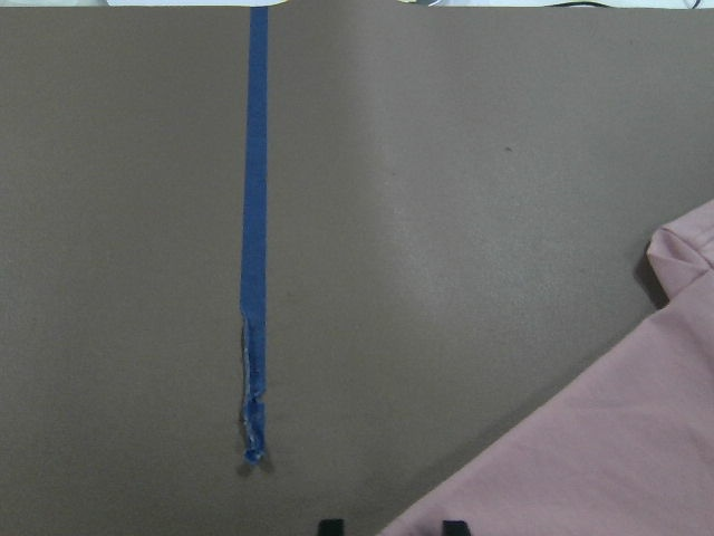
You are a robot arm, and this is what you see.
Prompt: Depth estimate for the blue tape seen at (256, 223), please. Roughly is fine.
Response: Estimated at 22 cm.

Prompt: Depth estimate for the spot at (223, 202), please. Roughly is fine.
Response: Estimated at 23 cm.

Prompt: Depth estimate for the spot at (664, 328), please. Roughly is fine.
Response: Estimated at 21 cm.

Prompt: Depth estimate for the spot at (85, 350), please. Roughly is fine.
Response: Estimated at 19 cm.

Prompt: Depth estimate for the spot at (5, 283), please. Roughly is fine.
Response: Estimated at 20 cm.

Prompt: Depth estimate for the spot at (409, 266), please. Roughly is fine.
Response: Estimated at 21 cm.

